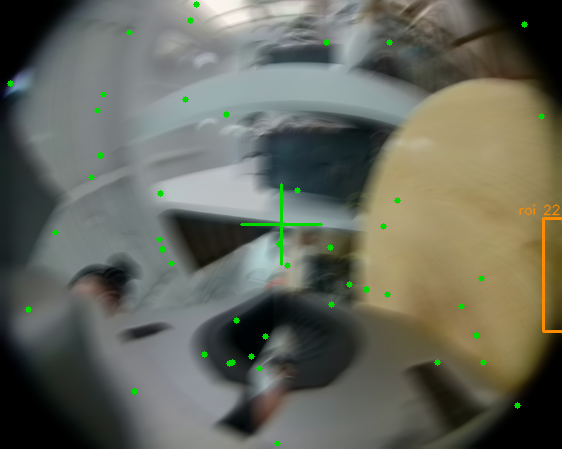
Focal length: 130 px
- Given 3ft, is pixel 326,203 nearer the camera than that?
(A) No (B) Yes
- A
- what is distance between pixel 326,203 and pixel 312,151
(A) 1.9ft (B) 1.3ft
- A
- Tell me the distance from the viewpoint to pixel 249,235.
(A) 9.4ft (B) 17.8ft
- A
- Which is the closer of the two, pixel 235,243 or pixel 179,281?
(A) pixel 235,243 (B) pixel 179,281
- B
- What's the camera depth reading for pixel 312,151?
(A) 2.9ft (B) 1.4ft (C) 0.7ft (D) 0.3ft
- A
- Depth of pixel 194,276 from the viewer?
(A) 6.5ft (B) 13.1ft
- A
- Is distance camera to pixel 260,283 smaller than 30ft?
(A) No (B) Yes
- B
